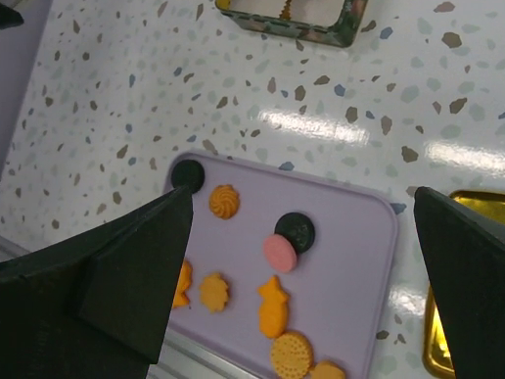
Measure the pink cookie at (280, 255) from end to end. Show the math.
Physical size ≈ 4.4 cm
Edges: (270, 235), (288, 271)
Apparent size = sqrt((288 - 270)^2 + (271 - 235)^2) = 40 px
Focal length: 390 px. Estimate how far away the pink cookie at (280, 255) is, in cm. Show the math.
Distance from the camera = focal length * physical size / apparent size = 390 * 4.4 / 40 = 42.9 cm
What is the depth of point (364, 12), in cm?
44.4
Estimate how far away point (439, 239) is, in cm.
12.2
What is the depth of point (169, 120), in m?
0.54
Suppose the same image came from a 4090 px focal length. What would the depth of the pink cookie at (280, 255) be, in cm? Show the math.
Distance from the camera = focal length * physical size / apparent size = 4090 * 4.4 / 40 = 449.9 cm
